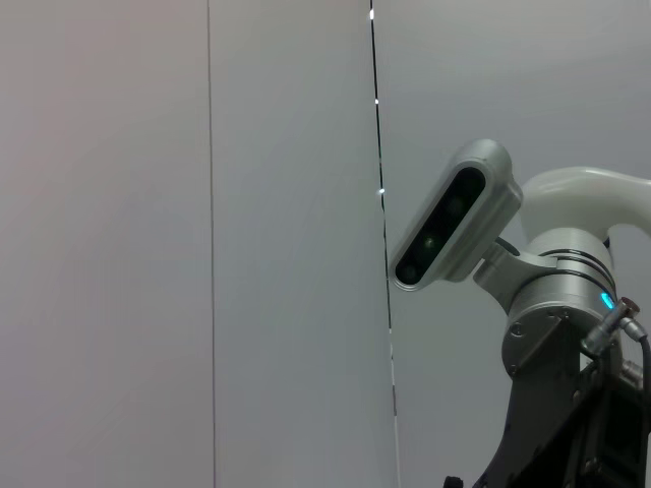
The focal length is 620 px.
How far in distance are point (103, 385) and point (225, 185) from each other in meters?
0.243

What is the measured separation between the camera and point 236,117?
2.179 feet

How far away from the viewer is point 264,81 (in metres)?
0.720

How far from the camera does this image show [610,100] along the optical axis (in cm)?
81.5

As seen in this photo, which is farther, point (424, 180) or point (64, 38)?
point (424, 180)

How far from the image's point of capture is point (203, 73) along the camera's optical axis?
624mm

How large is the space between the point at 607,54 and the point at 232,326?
23.86 inches

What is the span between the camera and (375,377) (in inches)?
34.83

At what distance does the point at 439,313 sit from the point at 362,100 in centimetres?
34.5

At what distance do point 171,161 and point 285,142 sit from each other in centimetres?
20.4

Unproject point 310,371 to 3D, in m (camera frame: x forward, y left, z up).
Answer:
(0.737, 0.010, -0.149)

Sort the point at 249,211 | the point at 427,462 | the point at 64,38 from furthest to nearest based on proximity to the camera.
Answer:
the point at 427,462, the point at 249,211, the point at 64,38

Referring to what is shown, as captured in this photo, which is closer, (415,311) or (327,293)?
(327,293)

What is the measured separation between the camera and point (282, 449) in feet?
2.197

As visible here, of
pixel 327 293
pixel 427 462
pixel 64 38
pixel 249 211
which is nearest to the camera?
pixel 64 38

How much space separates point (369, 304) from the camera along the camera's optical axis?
894mm

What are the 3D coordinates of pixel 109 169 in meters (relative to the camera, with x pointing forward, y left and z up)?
(0.505, 0.170, 0.063)

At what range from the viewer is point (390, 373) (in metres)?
0.927

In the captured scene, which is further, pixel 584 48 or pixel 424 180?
pixel 424 180

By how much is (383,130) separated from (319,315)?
35.7 cm

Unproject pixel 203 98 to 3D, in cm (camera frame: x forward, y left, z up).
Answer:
(62.0, 11.4, 14.9)

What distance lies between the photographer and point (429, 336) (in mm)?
911

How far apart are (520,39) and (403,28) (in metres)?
0.185
